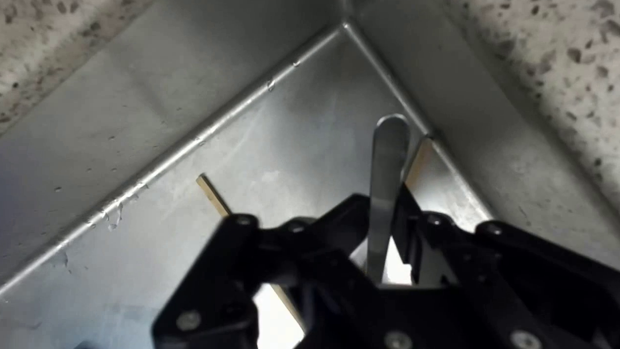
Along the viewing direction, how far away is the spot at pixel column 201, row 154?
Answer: Roughly 11.3 inches.
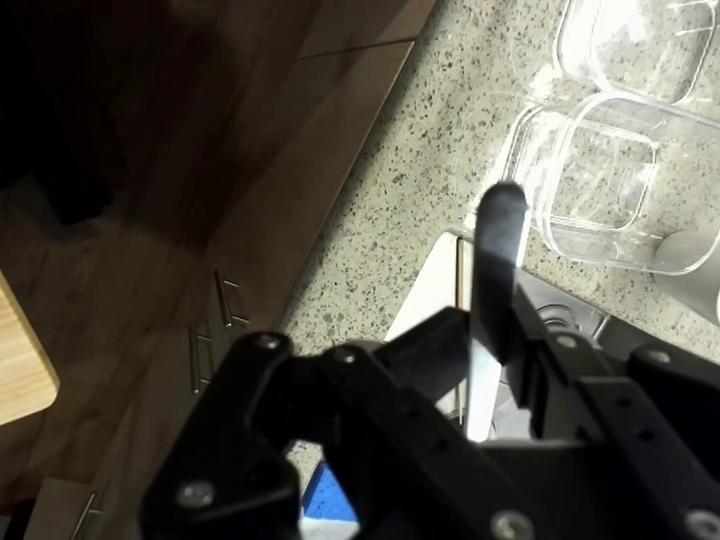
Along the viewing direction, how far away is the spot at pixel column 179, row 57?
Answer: Roughly 43.6 inches.
